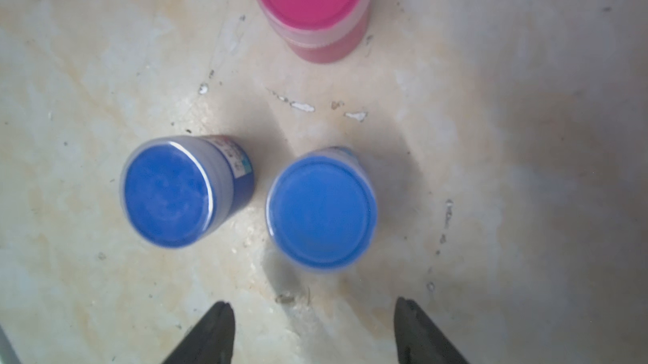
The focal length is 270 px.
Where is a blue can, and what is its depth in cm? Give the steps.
Pixel: (321, 201)
Opposite edges: (271, 237), (372, 187)
Size in pixels = √((372 − 271)² + (237 − 187)²) = 113 px
Physical size ≈ 3.2 cm
Distance = focal length × physical size ÷ size in pixels = 270 × 3.2 ÷ 113 = 7.6 cm
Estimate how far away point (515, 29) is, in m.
0.094
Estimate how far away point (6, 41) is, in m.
0.126
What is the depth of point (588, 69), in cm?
9.1
